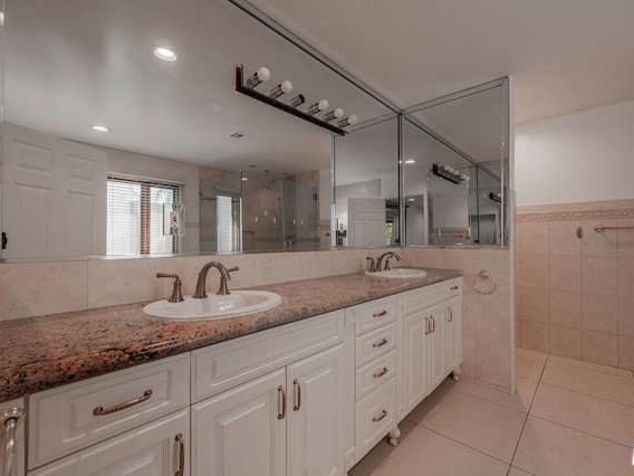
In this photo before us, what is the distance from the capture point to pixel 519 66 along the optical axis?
2.01 metres

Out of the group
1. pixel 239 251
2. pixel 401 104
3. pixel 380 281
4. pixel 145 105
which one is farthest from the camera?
pixel 401 104

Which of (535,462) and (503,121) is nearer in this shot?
(535,462)

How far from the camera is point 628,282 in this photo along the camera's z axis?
237 cm

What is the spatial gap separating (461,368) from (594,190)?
203 cm

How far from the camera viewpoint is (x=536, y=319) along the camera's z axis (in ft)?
9.23

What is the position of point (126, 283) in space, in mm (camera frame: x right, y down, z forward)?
(-744, 177, 1180)

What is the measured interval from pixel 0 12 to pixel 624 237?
13.1ft

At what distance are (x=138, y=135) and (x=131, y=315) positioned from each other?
723 mm

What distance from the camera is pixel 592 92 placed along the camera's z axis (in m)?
2.30

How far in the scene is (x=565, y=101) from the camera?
8.06 feet

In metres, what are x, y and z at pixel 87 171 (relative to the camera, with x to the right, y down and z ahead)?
(-0.85, -0.25, 1.12)

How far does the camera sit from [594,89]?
2.26 m

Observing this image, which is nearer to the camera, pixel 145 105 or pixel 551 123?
pixel 145 105

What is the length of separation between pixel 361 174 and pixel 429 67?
2.92ft

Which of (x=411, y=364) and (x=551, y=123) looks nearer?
(x=411, y=364)

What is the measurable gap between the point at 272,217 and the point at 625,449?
2.28 metres

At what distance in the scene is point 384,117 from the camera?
8.47 ft

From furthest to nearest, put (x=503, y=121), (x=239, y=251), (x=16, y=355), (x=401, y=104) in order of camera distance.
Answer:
(x=401, y=104) > (x=503, y=121) > (x=239, y=251) > (x=16, y=355)

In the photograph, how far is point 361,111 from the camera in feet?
7.62

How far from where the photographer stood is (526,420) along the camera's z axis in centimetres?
176

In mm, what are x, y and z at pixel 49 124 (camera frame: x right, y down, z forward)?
(-921, -392, 1051)

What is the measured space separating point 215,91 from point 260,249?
833 mm
